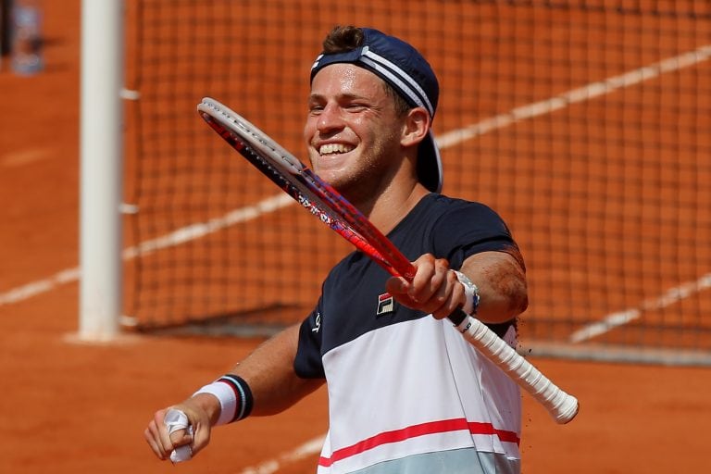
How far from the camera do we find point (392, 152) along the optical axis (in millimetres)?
7516

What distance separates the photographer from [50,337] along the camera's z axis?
19.9m

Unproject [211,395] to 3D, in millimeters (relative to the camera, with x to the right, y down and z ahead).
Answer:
(-423, 466, 7566)

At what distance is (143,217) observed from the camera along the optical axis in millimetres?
26391

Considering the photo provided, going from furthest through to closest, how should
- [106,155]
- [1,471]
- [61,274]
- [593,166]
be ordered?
1. [593,166]
2. [61,274]
3. [106,155]
4. [1,471]

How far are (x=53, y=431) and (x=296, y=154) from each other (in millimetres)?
13883

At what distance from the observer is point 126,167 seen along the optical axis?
29.2 metres

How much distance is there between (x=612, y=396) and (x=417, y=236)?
10725 millimetres

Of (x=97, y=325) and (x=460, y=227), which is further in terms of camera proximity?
(x=97, y=325)

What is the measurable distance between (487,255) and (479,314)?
241 millimetres

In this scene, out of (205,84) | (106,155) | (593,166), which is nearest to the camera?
(106,155)

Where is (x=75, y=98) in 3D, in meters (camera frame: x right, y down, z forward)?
(-3.73, -1.84, 34.28)

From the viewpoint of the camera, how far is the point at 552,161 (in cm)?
2834

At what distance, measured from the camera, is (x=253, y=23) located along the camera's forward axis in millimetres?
34469

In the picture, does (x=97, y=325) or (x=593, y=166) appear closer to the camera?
(x=97, y=325)

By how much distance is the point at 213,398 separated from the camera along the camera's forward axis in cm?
756

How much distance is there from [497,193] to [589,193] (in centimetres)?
98

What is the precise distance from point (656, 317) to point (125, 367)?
5071 millimetres

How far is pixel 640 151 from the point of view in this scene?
92.8 feet

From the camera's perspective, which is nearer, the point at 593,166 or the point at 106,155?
the point at 106,155

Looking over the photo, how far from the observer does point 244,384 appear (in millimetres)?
7859

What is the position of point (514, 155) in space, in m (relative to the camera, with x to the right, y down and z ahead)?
(1.73, -0.88, 28.14)

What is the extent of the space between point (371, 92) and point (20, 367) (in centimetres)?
1127
